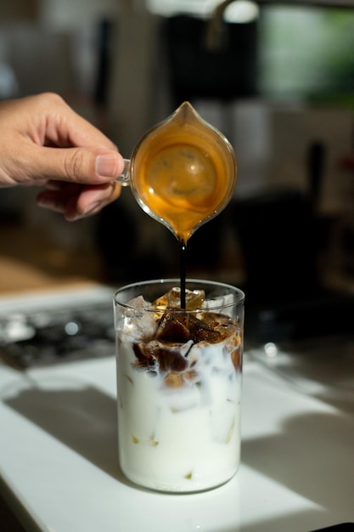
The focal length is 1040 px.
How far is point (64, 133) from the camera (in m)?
0.73
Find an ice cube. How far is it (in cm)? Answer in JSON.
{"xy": [176, 299], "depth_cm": 61.6}
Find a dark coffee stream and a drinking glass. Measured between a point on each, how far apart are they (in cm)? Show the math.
Dark coffee stream: pixel (182, 272), depth ≈ 60.0 cm
Drinking glass: pixel (178, 382), depth ≈ 57.0 cm
Offset across the image ≈ 6.1 cm
Depth offset = 60.0 - 57.0 = 3.0 cm
Straight-line distance = √(offset across the image² + depth offset²) = √(6.1² + 3.0²) = 6.8 cm
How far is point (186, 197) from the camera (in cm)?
62.3
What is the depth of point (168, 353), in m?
0.56
